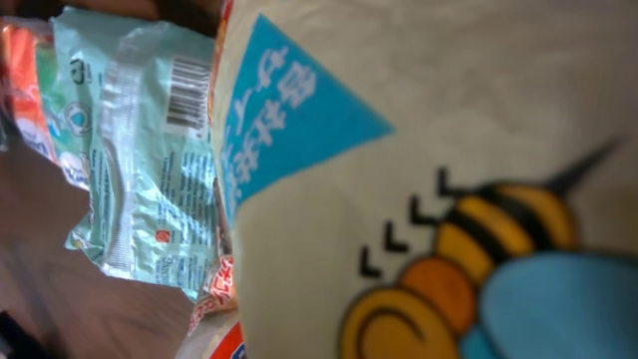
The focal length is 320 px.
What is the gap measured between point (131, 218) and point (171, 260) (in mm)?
22

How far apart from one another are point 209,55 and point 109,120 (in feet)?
0.14

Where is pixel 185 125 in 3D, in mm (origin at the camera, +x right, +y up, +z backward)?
(-47, 19, -115)

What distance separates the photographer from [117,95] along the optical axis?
112 mm

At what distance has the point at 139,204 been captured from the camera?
119 mm

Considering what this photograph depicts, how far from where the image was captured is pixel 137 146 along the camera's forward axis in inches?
4.45

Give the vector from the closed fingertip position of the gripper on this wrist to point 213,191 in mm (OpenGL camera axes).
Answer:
(-38, 30, -26)

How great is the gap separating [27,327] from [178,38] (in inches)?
21.73

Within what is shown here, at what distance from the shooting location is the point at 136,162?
4.49 inches

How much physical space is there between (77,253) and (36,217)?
2.82 inches

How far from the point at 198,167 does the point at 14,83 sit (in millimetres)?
138

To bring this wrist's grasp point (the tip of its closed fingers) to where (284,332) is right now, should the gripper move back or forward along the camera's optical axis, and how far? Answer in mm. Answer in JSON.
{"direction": "back", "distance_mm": 35}

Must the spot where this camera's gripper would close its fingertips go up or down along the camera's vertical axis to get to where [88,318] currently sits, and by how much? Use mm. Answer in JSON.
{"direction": "down", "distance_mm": 99}

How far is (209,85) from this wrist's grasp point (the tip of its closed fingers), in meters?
0.08

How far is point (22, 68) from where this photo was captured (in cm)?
16.3

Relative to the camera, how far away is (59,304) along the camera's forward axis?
0.34 meters

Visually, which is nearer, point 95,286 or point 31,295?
point 95,286

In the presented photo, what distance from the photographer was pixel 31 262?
1.153 feet

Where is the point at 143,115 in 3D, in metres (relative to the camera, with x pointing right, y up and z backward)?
(-0.060, 0.022, -0.112)

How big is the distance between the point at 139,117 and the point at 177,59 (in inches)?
0.96

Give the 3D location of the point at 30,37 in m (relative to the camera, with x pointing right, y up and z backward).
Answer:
(-0.138, 0.068, -0.155)

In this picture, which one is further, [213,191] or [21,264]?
[21,264]

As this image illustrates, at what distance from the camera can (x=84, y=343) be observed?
1.100ft

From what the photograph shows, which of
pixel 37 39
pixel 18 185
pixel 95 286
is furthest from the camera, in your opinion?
pixel 18 185

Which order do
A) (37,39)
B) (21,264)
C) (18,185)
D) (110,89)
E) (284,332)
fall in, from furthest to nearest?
1. (21,264)
2. (18,185)
3. (37,39)
4. (110,89)
5. (284,332)

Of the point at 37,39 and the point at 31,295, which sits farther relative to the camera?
the point at 31,295

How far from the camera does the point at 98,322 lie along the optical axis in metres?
0.30
